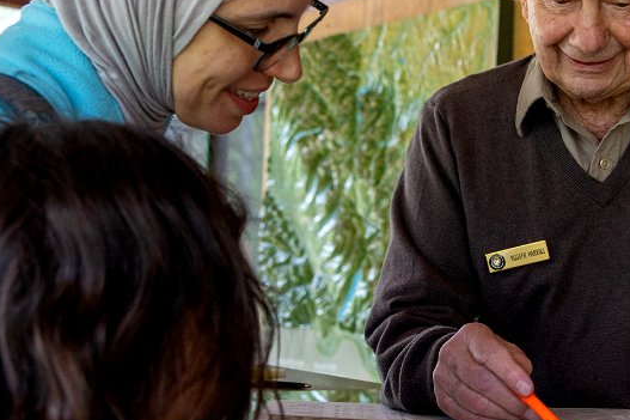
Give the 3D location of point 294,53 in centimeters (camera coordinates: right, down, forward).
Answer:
(-3, -20, 142)

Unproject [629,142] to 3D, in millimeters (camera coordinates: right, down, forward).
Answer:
(537, -114, 1878)

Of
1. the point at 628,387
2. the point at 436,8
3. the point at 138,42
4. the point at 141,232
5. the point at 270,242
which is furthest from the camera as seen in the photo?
the point at 270,242

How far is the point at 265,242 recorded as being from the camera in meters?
5.05

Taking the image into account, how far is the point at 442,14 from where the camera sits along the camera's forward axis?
3.95 m

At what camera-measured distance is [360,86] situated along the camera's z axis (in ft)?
14.6

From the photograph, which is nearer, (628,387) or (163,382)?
(163,382)

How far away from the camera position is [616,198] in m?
1.85

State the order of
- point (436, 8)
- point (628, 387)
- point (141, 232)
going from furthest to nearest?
point (436, 8), point (628, 387), point (141, 232)

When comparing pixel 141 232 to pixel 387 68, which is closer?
pixel 141 232

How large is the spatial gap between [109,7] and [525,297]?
0.90 meters

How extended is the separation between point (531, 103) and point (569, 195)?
0.18 m

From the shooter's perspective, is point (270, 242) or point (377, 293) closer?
point (377, 293)

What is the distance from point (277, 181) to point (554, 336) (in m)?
3.21

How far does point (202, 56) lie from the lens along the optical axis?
1.36 m

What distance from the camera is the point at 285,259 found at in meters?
4.90

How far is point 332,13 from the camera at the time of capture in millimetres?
4720

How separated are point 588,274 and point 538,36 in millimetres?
418

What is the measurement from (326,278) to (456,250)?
2.73 meters

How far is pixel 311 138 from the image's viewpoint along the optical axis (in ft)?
15.6

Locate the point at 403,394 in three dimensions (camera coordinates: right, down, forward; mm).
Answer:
(128, 265, 1617)

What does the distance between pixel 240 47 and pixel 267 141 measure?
3770mm

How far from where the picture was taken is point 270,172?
5054 millimetres
